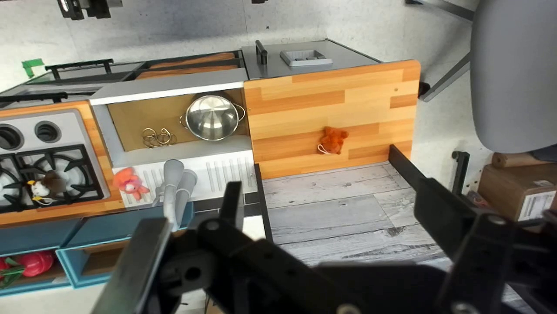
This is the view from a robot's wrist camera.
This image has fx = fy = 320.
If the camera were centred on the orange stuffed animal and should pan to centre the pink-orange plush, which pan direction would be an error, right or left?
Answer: Right.
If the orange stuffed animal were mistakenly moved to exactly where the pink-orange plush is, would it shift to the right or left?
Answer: Left.
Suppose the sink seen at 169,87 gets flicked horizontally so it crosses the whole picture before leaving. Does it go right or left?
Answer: Right.
